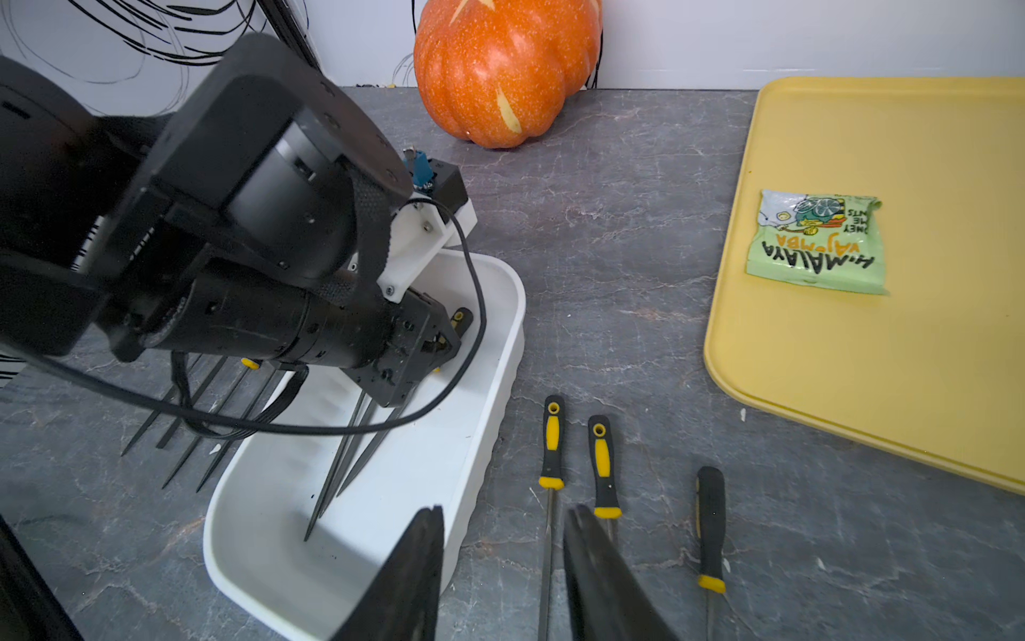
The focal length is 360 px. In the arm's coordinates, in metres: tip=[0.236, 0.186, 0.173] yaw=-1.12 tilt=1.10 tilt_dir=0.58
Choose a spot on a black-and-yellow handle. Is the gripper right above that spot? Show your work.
Black-and-yellow handle: pixel (599, 425)
Where the gripper would land: (566, 565)
Offset right in the picture ≈ 0.032 m
Offset up in the picture ≈ 0.076 m
Picture right, in the arm's axes = (cos(yaw), sin(yaw)) = (cos(-1.12), sin(-1.12)) = (0.436, -0.900)
Picture up, in the arm's axes = (-sin(yaw), cos(yaw)) = (0.900, 0.436)
Move = offset right · picture right + offset up · picture up = 0.032 · (0.436, -0.900) + 0.076 · (0.900, 0.436) = (0.082, 0.004) m
New position = tip + move = (0.236, 0.186) + (0.082, 0.004) = (0.318, 0.190) m
Length of the move = √(0.082² + 0.004²) = 0.082 m
Lined up (within 0.02 m)? 0.082 ≥ 0.02, so no
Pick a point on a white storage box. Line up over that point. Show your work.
White storage box: pixel (300, 584)
Where the gripper would land: (566, 565)
Offset right in the picture ≈ -0.164 m
Offset up in the picture ≈ -0.010 m
Picture right, in the arm's axes = (cos(yaw), sin(yaw)) = (cos(-1.12), sin(-1.12)) = (0.436, -0.900)
Picture up, in the arm's axes = (-sin(yaw), cos(yaw)) = (0.900, 0.436)
Move = offset right · picture right + offset up · picture up = -0.164 · (0.436, -0.900) + (-0.010) · (0.900, 0.436) = (-0.081, 0.143) m
New position = tip + move = (0.236, 0.186) + (-0.081, 0.143) = (0.155, 0.329) m
Length of the move = √((-0.081)² + 0.143²) = 0.164 m
Lined up before moving (within 0.02 m)? 0.164 ≥ 0.02, so no
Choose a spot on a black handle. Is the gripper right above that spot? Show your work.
Black handle: pixel (550, 479)
Where the gripper would land: (566, 565)
Offset right in the picture ≈ -0.006 m
Offset up in the picture ≈ 0.045 m
Picture right, in the arm's axes = (cos(yaw), sin(yaw)) = (cos(-1.12), sin(-1.12)) = (0.436, -0.900)
Picture up, in the arm's axes = (-sin(yaw), cos(yaw)) = (0.900, 0.436)
Move = offset right · picture right + offset up · picture up = -0.006 · (0.436, -0.900) + 0.045 · (0.900, 0.436) = (0.038, 0.025) m
New position = tip + move = (0.236, 0.186) + (0.038, 0.025) = (0.274, 0.211) m
Length of the move = √(0.038² + 0.025²) = 0.045 m
Lined up (within 0.02 m)? 0.045 ≥ 0.02, so no
